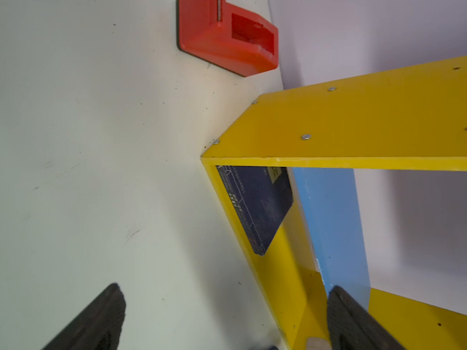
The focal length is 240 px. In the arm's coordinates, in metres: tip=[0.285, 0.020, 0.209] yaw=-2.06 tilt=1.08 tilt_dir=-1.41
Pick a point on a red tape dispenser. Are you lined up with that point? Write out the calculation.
Red tape dispenser: pixel (226, 31)
Where the gripper would land if it went straight down: (37, 236)
Gap right in the image ≈ 0.152 m
Gap up in the image ≈ 0.212 m
Image right, in the arm's axes = (cos(yaw), sin(yaw)) = (cos(-2.06), sin(-2.06)) = (-0.470, -0.883)
Image up, in the arm's axes = (-sin(yaw), cos(yaw)) = (0.883, -0.470)
Move = gap right · image right + gap up · image up = 0.152 · (-0.470, -0.883) + 0.212 · (0.883, -0.470) = (0.116, -0.234) m
New position = tip + move = (0.285, 0.020) + (0.116, -0.234) = (0.401, -0.214) m
Distance to move = √(0.116² + (-0.234)²) = 0.261 m
Lined up (within 0.02 m)? 0.261 ≥ 0.02, so no
